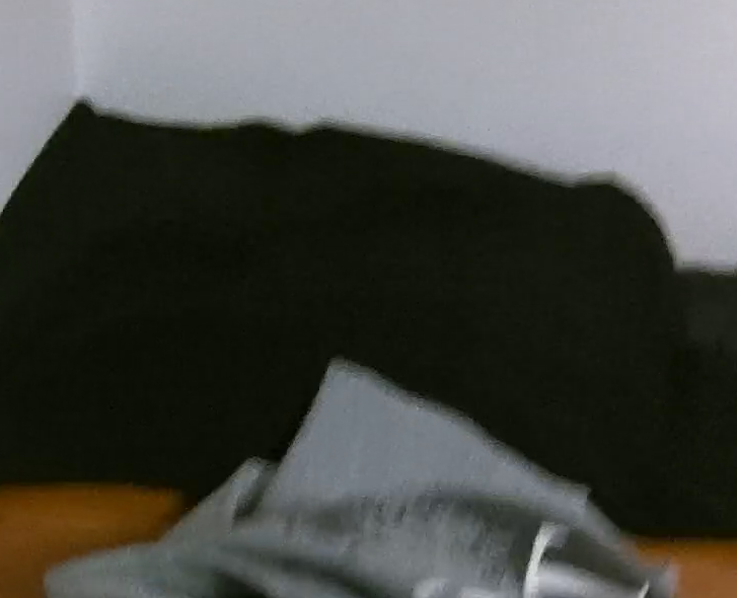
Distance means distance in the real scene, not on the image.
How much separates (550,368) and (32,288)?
266 millimetres

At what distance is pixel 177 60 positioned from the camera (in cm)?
52.3

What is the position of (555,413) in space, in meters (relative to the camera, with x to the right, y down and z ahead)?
(0.091, 0.053, 0.358)

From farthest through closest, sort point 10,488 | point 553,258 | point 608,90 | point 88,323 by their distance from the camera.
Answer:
1. point 608,90
2. point 553,258
3. point 88,323
4. point 10,488

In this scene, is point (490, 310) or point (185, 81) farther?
point (185, 81)

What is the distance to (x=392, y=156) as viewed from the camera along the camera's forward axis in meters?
0.49

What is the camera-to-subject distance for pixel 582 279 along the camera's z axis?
0.44 metres

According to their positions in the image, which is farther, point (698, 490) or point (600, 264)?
point (600, 264)

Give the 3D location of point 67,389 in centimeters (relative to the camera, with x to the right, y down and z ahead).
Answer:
(-13.4, 3.8, 31.7)

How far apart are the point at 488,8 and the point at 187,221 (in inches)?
10.80

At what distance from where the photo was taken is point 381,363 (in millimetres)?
357

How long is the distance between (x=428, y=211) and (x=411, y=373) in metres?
0.12

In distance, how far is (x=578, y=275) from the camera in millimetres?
437

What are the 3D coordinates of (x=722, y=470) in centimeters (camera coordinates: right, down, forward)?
(20.1, 8.7, 38.5)

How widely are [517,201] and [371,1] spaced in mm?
174

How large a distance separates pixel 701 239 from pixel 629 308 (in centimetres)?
25.2

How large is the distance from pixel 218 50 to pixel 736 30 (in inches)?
15.44

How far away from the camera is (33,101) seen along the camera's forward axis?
0.44m

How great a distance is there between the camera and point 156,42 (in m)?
0.51

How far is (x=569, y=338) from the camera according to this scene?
397 millimetres

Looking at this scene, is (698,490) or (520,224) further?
(520,224)

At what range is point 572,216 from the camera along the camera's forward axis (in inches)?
19.01

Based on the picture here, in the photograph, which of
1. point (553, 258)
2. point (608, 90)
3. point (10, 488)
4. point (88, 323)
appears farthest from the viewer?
point (608, 90)
